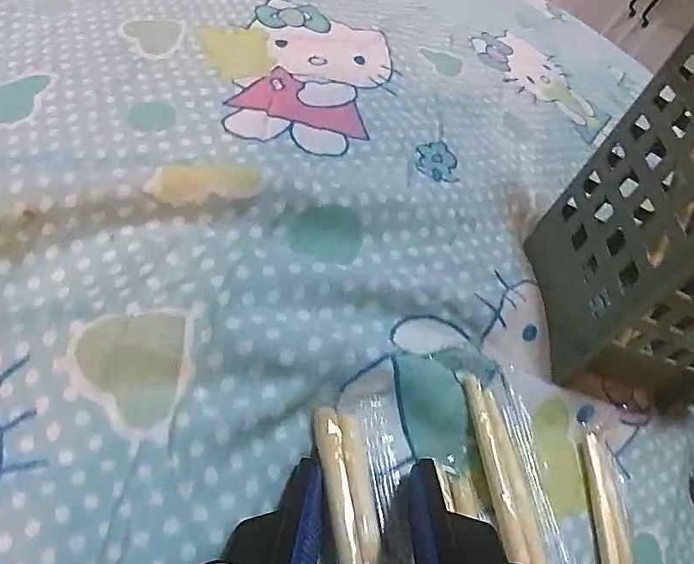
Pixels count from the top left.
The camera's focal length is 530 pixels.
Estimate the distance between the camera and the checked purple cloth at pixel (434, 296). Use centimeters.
Checked purple cloth not visible.
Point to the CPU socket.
No CPU socket in view.
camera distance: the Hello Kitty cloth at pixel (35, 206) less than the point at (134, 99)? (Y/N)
Y.
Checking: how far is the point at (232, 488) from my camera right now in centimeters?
About 10.4 centimetres.
